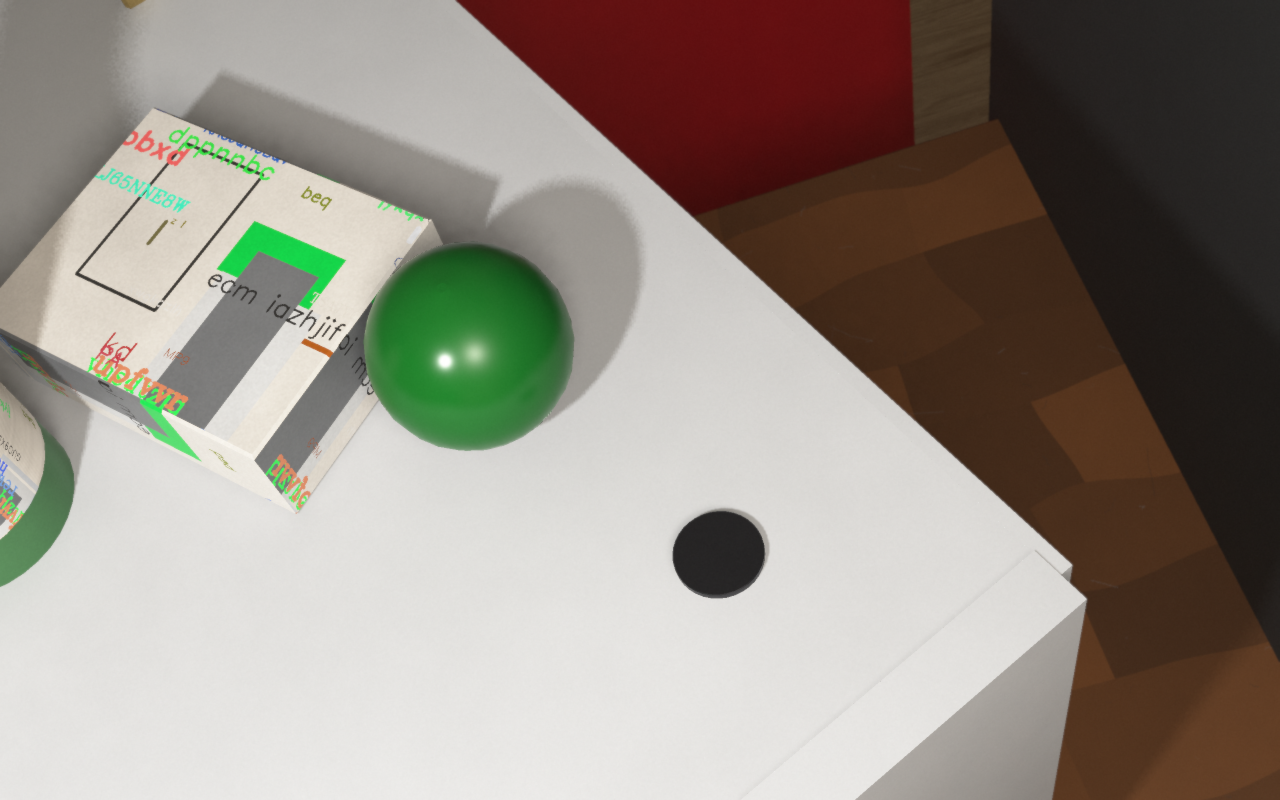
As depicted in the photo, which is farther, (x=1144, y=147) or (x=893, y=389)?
(x=893, y=389)

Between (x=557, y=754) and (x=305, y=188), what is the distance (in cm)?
14.8

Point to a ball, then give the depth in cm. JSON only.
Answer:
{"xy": [469, 346], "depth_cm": 33.8}

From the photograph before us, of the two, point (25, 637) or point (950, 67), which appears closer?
point (25, 637)

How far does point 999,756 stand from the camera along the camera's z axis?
1.232 ft

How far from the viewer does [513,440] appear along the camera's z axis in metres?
0.360

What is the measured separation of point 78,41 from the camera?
46.6 centimetres

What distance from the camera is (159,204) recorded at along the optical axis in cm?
39.2

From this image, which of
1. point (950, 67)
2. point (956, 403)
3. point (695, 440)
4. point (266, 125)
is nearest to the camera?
point (695, 440)

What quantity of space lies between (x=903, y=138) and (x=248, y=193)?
76.4cm

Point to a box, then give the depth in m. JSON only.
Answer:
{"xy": [213, 303], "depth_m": 0.373}

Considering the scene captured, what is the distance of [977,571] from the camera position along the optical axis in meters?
0.339

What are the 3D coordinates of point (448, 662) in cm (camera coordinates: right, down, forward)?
(-4.1, 5.7, 34.9)

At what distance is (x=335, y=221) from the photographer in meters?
0.380

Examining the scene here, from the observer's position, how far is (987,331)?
0.733m

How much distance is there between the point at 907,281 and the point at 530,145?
36.9 cm

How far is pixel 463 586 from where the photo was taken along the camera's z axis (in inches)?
14.08

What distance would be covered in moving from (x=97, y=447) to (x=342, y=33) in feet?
0.446

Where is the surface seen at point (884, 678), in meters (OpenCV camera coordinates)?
(0.050, 0.057, 0.331)
